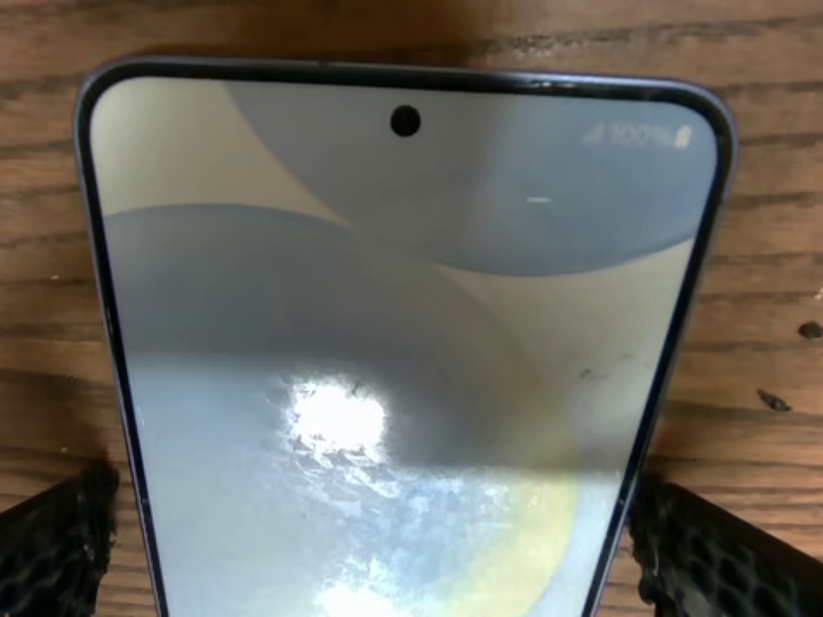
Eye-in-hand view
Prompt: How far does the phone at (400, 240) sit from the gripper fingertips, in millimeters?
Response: 50 millimeters, roughly.

